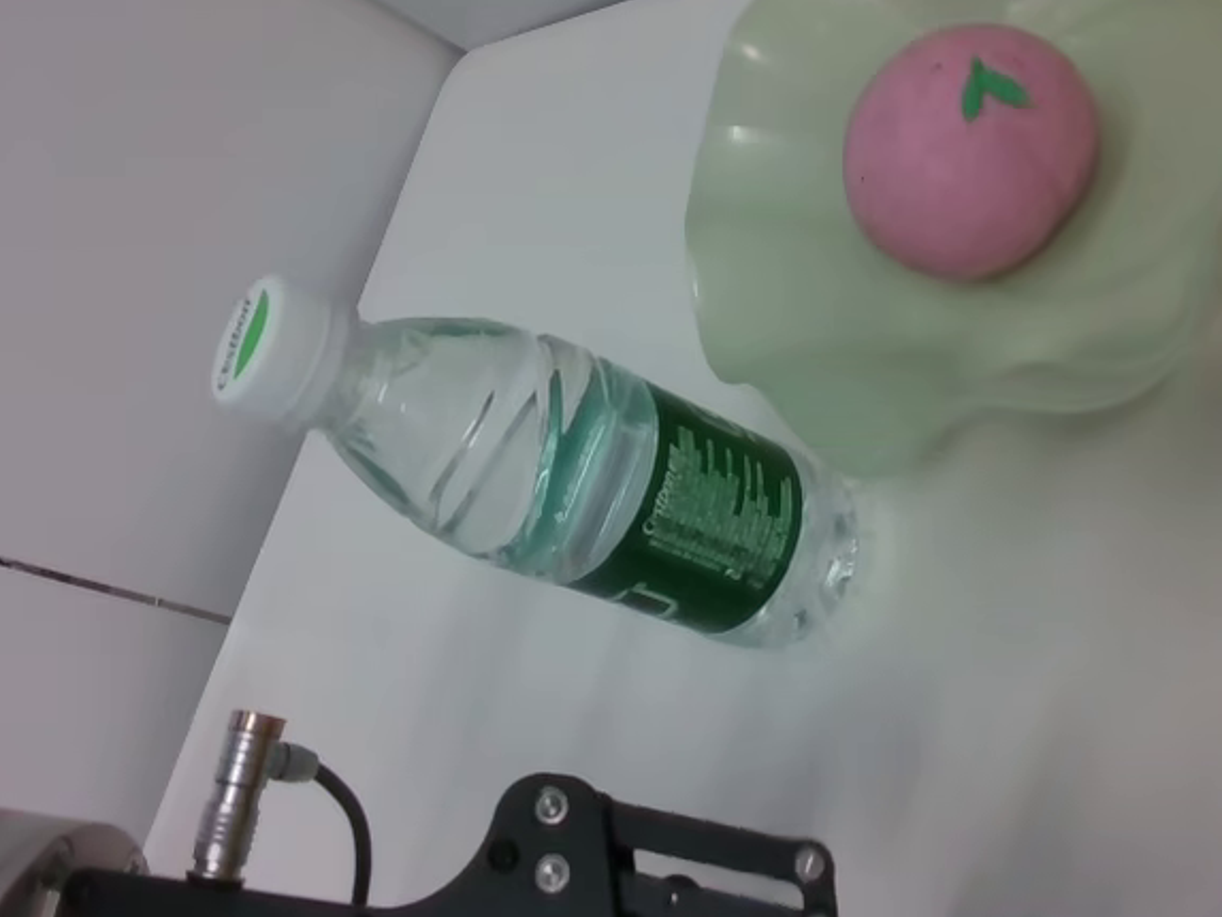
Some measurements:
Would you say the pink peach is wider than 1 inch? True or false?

True.

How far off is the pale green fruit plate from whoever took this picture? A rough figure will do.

14 inches.

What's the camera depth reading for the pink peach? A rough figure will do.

13 inches.

